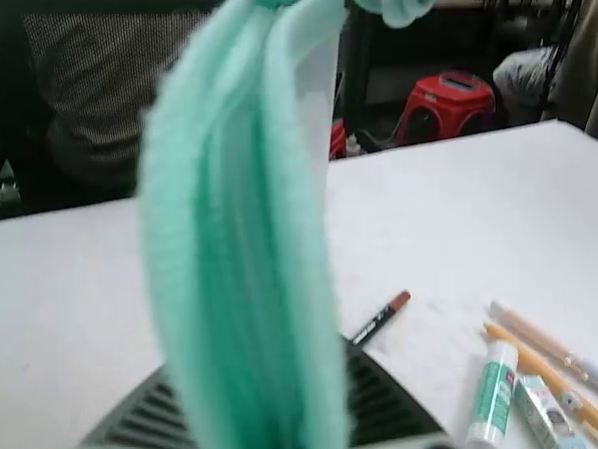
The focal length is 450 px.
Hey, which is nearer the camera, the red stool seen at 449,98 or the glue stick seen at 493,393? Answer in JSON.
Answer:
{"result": "glue stick"}
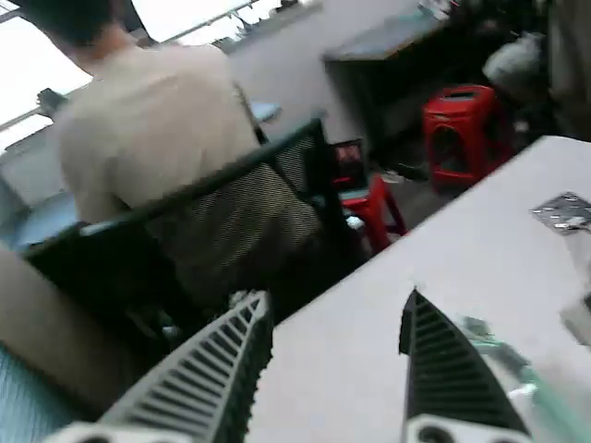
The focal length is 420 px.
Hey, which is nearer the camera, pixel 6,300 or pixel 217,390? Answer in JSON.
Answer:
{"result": "pixel 217,390"}
